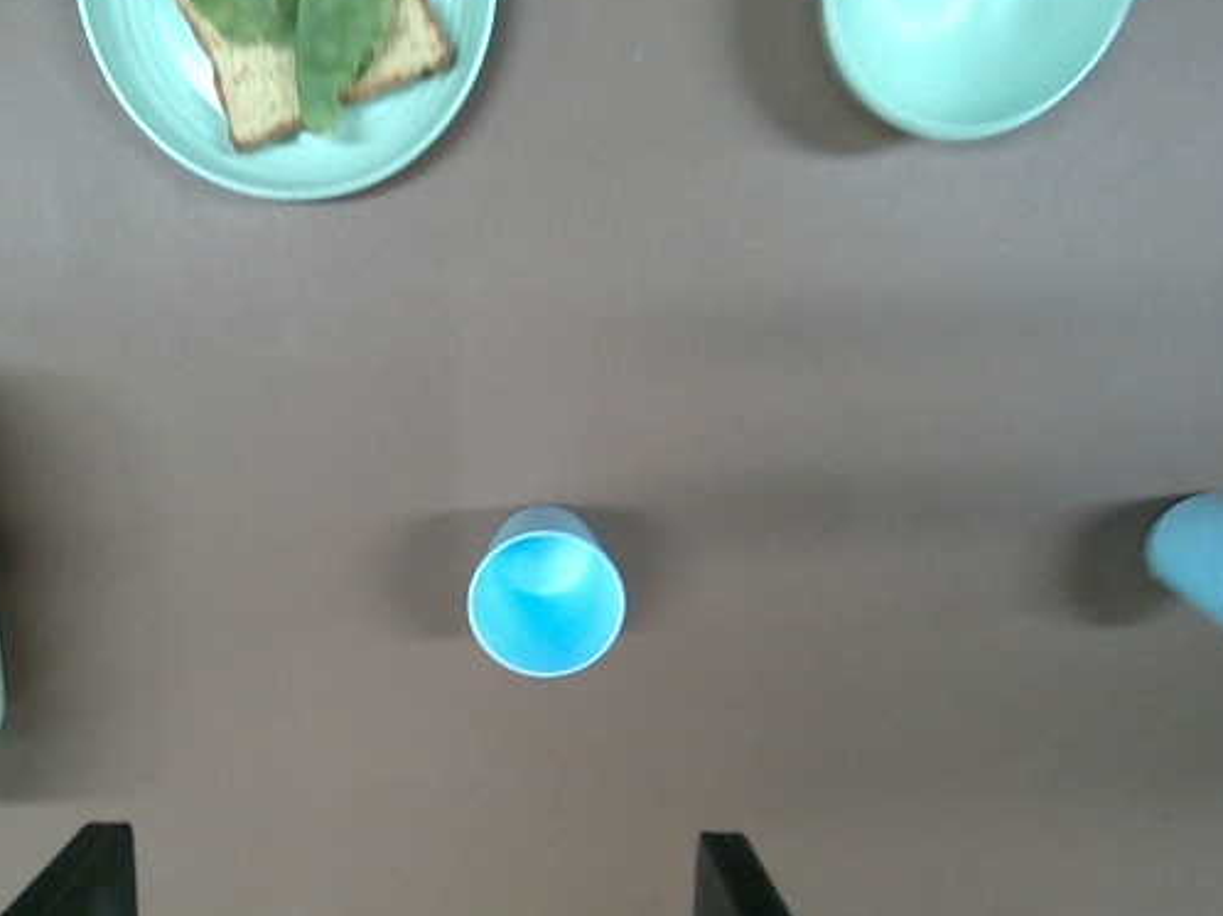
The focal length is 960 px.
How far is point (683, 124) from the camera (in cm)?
48.1
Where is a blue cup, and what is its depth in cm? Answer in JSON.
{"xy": [548, 597], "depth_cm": 54.7}
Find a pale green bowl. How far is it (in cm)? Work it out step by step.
Position in the image: (963, 28)
Edge pixels: (826, 31), (1116, 31)
Size in the image = 1116 − 826 = 290 px
Physical size ≈ 12.7 cm
Depth = focal length × physical size ÷ size in the image = 960 × 12.7 ÷ 290 = 42.0 cm
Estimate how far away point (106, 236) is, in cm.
50.2
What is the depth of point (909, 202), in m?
0.491
